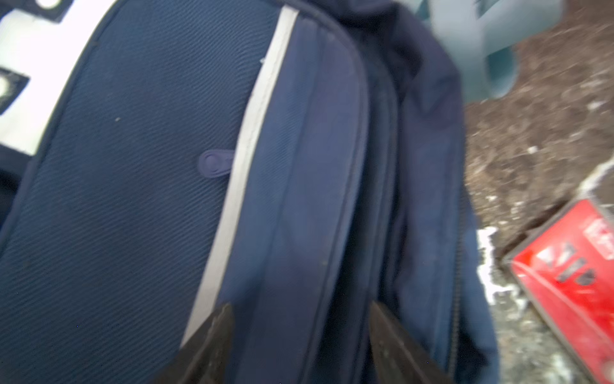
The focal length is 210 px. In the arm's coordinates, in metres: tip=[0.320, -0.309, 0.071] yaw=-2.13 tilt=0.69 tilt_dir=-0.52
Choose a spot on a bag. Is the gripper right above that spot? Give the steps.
Bag: at (132, 166)
Spot straight below the gripper: (297, 315)
Gap right in the picture ≈ -0.079 m
Gap up in the picture ≈ 0.064 m
Picture right, in the arm's axes = (cos(yaw), sin(yaw)) = (cos(-2.13), sin(-2.13)) = (-0.531, -0.848)
Picture up, in the arm's axes = (-sin(yaw), cos(yaw)) = (0.848, -0.531)
Move = gap right × picture right + gap up × picture up = -0.079 × (-0.531, -0.848) + 0.064 × (0.848, -0.531) = (0.096, 0.033) m
New position = tip + move = (0.320, -0.309) + (0.096, 0.033) = (0.416, -0.276) m
Length of the move = √(0.096² + 0.033²) = 0.102 m
Lined up (within 0.02 m)? 0.102 ≥ 0.02, so no
